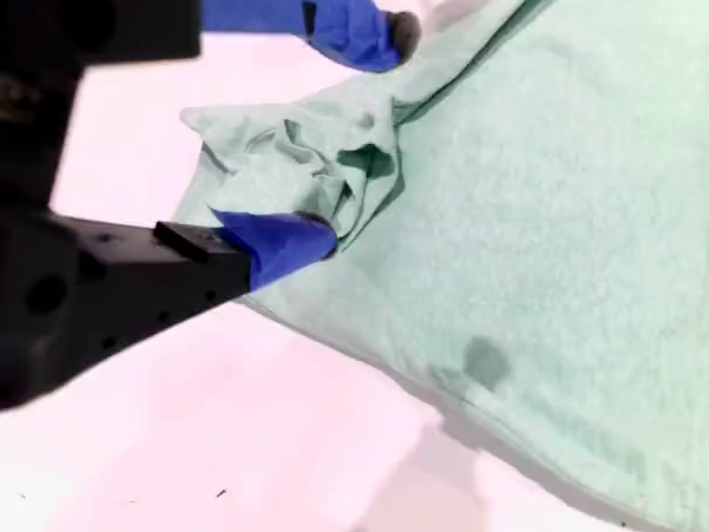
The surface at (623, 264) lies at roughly 0.138 m from the camera.
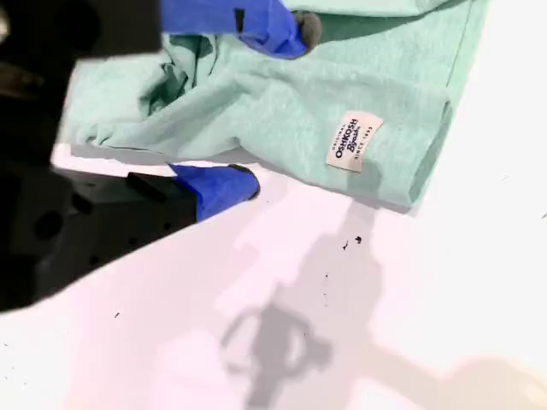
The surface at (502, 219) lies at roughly 0.132 m from the camera.
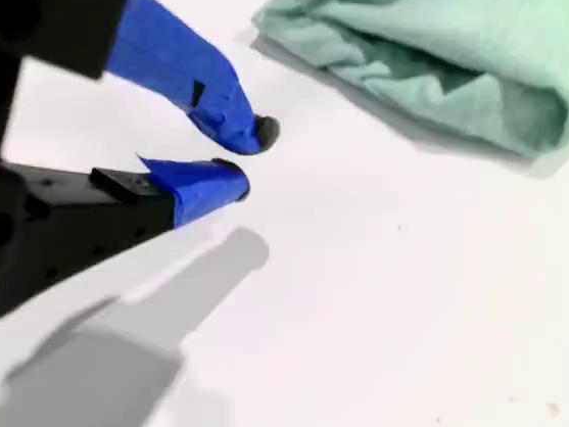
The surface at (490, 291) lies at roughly 0.112 m from the camera.
